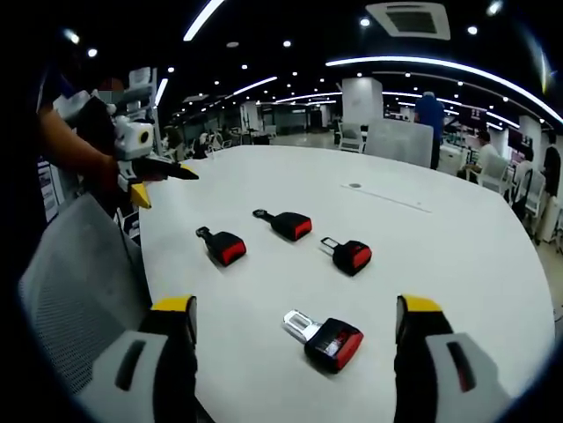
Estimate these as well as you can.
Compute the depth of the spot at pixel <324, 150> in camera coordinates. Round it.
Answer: 121 centimeters.
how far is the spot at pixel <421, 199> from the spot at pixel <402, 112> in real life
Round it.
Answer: 685 centimeters.
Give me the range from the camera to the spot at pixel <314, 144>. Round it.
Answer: 510 centimeters.
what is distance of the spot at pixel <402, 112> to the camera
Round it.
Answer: 493 centimeters.
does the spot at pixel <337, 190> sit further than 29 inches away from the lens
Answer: No.
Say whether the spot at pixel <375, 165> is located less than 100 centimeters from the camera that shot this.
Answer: Yes.
